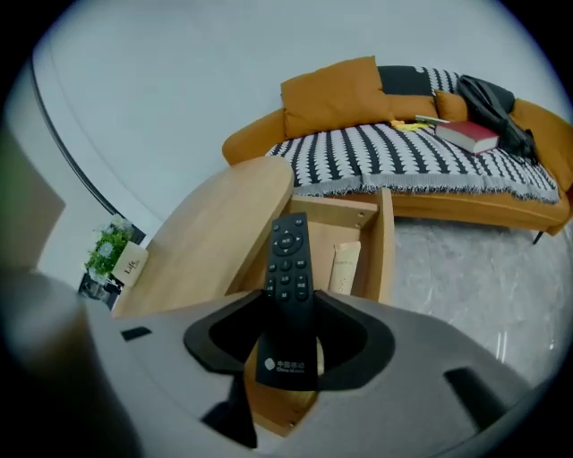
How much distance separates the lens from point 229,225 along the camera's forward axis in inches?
8.43

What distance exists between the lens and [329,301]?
0.083m

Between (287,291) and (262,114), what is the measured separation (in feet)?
3.755

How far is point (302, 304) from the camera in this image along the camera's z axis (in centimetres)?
9.9

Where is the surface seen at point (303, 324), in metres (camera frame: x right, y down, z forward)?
(0.013, 0.079, 0.092)

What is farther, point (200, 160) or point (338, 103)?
point (200, 160)

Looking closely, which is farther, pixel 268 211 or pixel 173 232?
pixel 173 232

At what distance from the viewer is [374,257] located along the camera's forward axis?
7.04 inches

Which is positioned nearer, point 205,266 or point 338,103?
point 205,266

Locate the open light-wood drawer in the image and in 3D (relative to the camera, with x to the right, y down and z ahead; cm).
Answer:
[384,241], at (12.3, 2.1, 14.9)

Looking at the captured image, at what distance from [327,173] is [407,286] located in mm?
493

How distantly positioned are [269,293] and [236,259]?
0.074 metres

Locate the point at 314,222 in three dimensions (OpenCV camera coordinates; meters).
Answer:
(0.060, -0.006, 0.296)

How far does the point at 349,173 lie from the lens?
34.4 centimetres

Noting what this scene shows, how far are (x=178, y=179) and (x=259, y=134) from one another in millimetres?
446

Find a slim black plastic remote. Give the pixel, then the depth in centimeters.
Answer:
[286, 269], 11.4 centimeters

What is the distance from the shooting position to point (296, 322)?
0.309 feet

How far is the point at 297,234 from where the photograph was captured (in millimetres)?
129

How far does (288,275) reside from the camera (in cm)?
11.1
